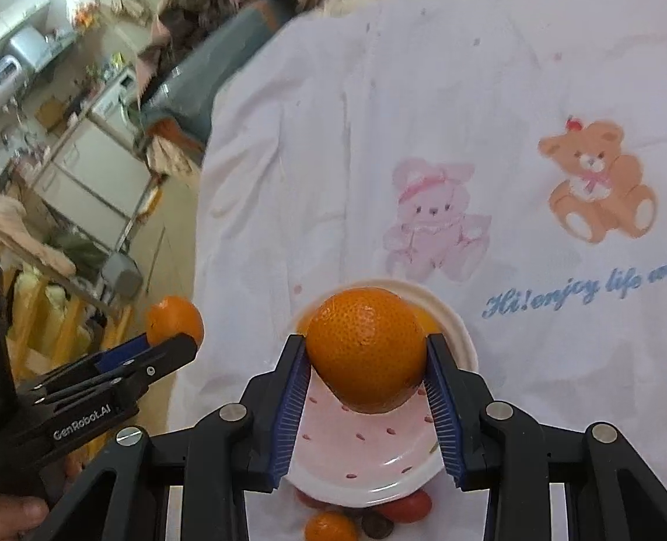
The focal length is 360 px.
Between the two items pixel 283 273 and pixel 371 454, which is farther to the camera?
pixel 283 273

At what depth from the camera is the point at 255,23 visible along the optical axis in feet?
2.19

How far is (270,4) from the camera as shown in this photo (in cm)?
71.3

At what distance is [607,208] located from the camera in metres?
0.23

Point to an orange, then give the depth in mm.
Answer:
(365, 350), 106 mm

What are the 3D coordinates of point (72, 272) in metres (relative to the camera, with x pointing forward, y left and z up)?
(1.151, 1.035, -0.022)

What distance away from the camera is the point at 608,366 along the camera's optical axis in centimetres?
18.9

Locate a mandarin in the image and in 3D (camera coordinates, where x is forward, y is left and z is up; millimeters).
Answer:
(331, 536), at (220, 7, -203)

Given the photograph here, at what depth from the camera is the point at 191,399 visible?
0.36 meters

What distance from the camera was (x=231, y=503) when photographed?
0.174 feet

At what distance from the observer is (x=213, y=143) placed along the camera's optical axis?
20.34 inches

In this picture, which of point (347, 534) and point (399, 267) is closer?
point (347, 534)

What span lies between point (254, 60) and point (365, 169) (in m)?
0.39

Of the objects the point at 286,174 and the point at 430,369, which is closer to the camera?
the point at 430,369

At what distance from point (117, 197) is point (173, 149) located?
1854 millimetres

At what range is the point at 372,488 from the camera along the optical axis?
0.23 meters

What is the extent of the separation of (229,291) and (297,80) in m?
0.41

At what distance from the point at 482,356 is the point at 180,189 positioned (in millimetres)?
2208

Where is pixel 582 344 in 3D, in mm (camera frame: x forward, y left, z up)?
(207, -174, -55)

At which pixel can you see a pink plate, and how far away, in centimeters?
(375, 472), 25.0 centimeters
